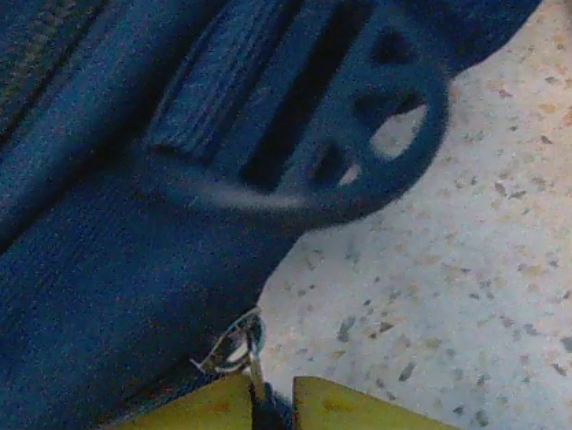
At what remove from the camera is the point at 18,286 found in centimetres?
6.4

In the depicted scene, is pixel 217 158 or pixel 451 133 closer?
pixel 217 158

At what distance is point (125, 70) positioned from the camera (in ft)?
0.207

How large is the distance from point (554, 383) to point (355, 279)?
0.154 ft

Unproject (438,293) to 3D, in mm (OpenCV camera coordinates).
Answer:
(34, 18, 122)

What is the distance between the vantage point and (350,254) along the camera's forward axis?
0.126m

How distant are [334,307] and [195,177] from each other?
0.229 ft

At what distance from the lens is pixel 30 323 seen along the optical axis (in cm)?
6.4

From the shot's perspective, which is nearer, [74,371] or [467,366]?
[74,371]

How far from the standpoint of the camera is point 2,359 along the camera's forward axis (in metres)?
0.064

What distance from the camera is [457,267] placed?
0.122 m

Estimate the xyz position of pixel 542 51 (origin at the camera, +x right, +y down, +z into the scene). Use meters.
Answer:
(0.060, -0.038, 0.126)

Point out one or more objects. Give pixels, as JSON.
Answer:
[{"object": "round strap buckle", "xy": [310, 96]}]

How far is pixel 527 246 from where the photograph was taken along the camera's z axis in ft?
0.395

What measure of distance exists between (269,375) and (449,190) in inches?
2.35

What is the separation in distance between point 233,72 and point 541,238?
8.8 centimetres

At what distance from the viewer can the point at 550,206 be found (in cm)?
12.1

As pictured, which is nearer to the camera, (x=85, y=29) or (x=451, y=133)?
(x=85, y=29)
